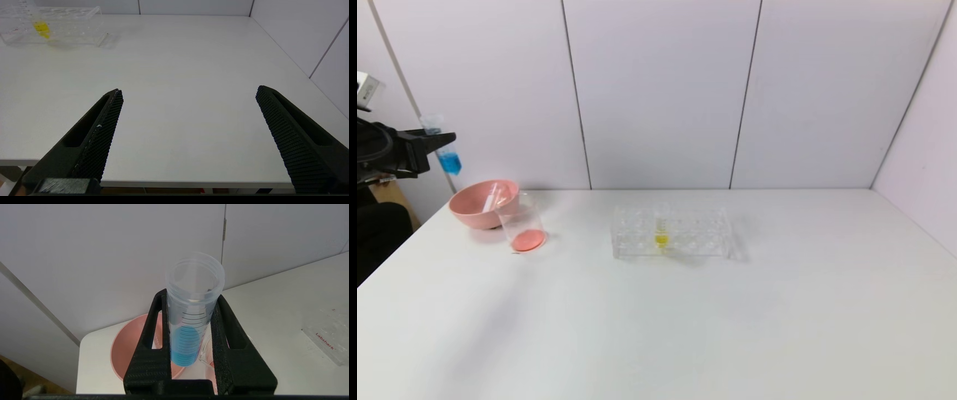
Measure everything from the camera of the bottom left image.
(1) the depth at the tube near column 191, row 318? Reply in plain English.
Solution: From the lens, the tube near column 191, row 318 is about 10.8 cm away.
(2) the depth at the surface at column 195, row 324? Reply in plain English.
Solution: From the lens, the surface at column 195, row 324 is about 11.2 cm away.
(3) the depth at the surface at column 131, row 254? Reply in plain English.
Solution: From the lens, the surface at column 131, row 254 is about 33.6 cm away.
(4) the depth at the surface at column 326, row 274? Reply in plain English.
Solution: From the lens, the surface at column 326, row 274 is about 47.7 cm away.
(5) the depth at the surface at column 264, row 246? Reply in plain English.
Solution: From the lens, the surface at column 264, row 246 is about 42.5 cm away.
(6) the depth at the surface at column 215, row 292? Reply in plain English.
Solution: From the lens, the surface at column 215, row 292 is about 10.0 cm away.
